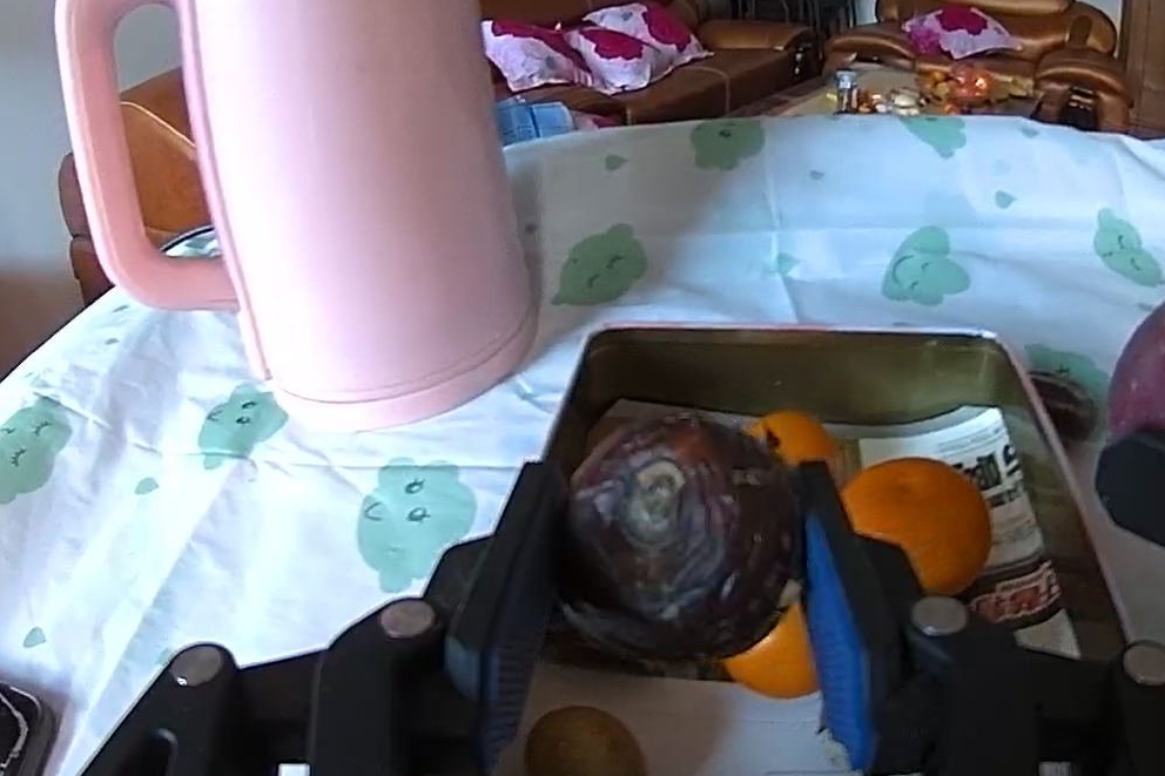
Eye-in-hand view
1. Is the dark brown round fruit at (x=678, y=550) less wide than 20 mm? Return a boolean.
false
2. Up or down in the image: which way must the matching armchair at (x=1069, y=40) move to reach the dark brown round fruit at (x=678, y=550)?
down
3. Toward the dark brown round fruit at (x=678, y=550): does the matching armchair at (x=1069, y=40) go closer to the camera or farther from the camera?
closer
